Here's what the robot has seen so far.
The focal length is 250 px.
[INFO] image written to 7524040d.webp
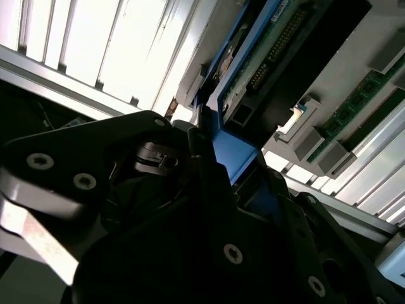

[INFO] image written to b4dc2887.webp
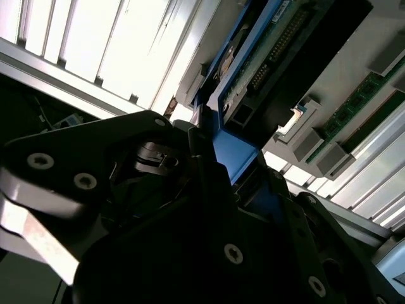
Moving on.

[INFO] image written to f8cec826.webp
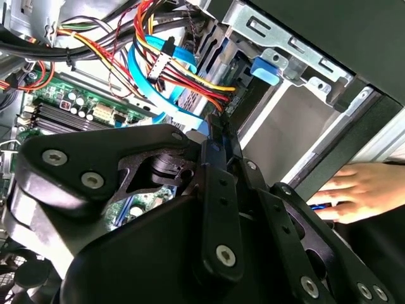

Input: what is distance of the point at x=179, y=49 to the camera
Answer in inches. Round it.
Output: Around 7 inches.
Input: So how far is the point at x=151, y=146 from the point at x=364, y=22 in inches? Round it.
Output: Looks like 5 inches.
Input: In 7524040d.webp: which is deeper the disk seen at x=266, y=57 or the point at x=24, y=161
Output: That would be the disk seen at x=266, y=57.
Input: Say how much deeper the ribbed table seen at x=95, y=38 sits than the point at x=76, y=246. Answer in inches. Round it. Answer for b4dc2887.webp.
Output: Close to 7 inches.
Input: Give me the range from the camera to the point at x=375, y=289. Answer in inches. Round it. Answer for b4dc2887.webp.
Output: The point at x=375, y=289 sits about 3 inches away.
